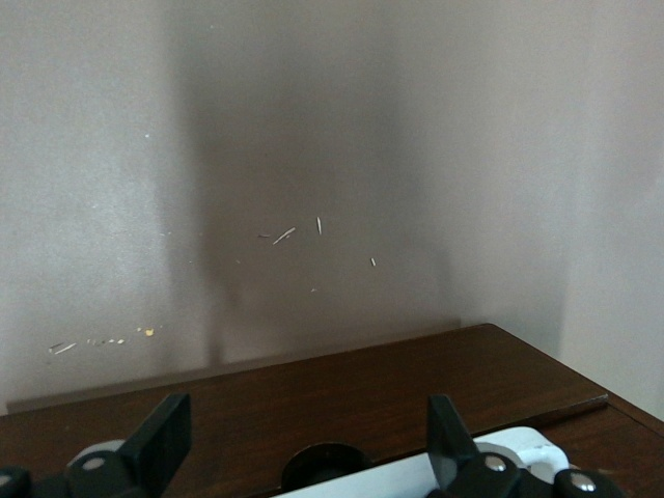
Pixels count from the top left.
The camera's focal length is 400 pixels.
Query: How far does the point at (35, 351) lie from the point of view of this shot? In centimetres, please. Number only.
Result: 22.7
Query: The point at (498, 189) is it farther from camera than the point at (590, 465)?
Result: Yes.
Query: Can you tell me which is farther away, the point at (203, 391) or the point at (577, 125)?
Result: point at (577, 125)
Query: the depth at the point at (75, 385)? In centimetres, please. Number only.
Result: 23.8
